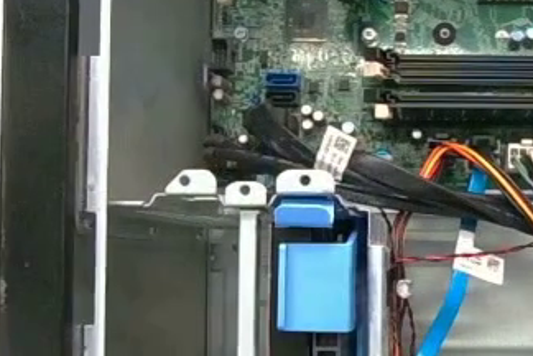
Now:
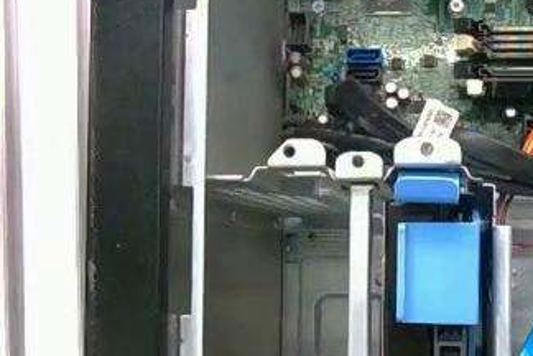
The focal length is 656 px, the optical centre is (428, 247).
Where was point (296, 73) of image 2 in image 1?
[218, 95]
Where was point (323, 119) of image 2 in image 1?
[243, 138]
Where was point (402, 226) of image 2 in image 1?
[283, 246]
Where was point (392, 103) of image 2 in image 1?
[307, 124]
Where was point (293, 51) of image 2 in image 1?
[215, 75]
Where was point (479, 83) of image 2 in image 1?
[385, 108]
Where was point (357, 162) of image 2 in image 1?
[244, 190]
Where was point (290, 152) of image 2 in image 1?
[185, 181]
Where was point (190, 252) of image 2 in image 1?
[93, 270]
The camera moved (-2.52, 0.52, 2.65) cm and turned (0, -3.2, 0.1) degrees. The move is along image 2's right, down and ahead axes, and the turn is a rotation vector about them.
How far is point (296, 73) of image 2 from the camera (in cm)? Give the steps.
In image 1: (218, 95)
Lens distortion: small
With the camera's turn undone = (218, 95) rotated by (0, 3.2, -0.1) degrees = (257, 98)
Disparity in x = 257 − 296 = -39 px
Pixels from centre = 257 − 428 = -171 px
Depth = (focal length × move right − pixels from centre × move ahead) / disparity = (656 × (-2.52) − (-171) × 2.65) / (-39) = (-1653.12 − (-453.15)) / (-39) = -1199.97 / (-39) = 30.8 cm
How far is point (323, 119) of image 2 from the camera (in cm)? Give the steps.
In image 1: (243, 138)
Lens distortion: small
With the camera's turn undone = (243, 138) rotated by (0, 3.2, -0.1) degrees = (282, 140)
Disparity in x = 282 − 323 = -41 px
Pixels from centre = 282 − 428 = -146 px
Depth = (focal length × move right − pixels from centre × move ahead) / disparity = (656 × (-2.52) − (-146) × 2.65) / (-41) = (-1653.12 − (-386.9)) / (-41) = -1266.22 / (-41) = 30.9 cm
